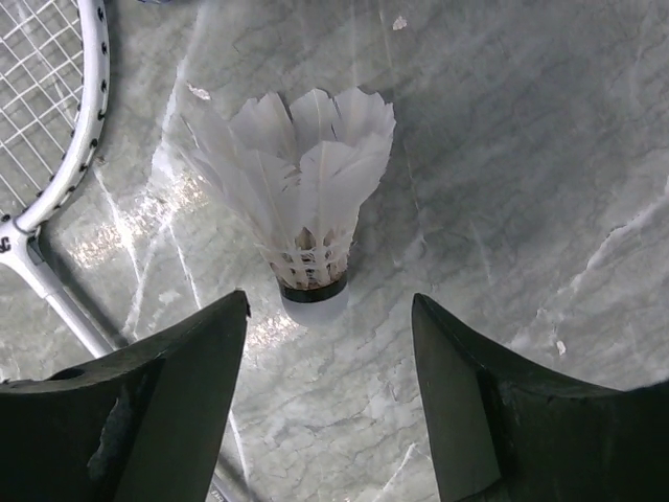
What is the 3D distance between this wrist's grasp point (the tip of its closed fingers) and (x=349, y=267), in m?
0.03

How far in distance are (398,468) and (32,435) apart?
18.8 cm

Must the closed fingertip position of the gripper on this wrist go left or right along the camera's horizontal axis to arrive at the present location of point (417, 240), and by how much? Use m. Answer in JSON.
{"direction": "right", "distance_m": 0.036}

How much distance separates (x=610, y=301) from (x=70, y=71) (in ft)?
0.77

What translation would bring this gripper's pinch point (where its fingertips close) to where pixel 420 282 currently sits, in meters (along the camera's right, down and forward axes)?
(0.039, -0.004, 0.026)

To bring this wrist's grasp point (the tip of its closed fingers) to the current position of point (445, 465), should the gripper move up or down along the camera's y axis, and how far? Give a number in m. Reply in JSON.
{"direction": "down", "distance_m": 0.032}

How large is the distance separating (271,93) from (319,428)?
0.494ft

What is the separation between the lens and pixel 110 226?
16.5 centimetres

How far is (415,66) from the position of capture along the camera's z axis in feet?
0.49

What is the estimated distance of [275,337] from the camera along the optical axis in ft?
0.59

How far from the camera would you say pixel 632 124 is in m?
0.16

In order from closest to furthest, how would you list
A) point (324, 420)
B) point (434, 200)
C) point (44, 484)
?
point (44, 484) → point (434, 200) → point (324, 420)

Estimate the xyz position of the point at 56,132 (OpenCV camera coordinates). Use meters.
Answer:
(-0.106, -0.043, 0.151)

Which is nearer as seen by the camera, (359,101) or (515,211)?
(359,101)

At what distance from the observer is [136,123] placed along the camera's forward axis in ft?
0.51

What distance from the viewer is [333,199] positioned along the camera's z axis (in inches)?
4.47

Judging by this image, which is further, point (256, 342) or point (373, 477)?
point (373, 477)

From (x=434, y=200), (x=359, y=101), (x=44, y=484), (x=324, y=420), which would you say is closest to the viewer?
(x=44, y=484)

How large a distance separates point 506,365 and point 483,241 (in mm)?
96

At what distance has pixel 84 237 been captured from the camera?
16.7cm

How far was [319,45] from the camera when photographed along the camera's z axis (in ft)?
0.48

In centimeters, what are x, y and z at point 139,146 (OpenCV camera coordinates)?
(-7.8, -3.9, 15.6)

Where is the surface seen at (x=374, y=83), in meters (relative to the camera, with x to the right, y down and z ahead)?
(0.012, -0.061, 0.151)

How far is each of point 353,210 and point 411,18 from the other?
76 millimetres

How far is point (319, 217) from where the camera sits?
0.387 feet

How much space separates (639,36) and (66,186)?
0.22 m

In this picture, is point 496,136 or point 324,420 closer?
point 496,136
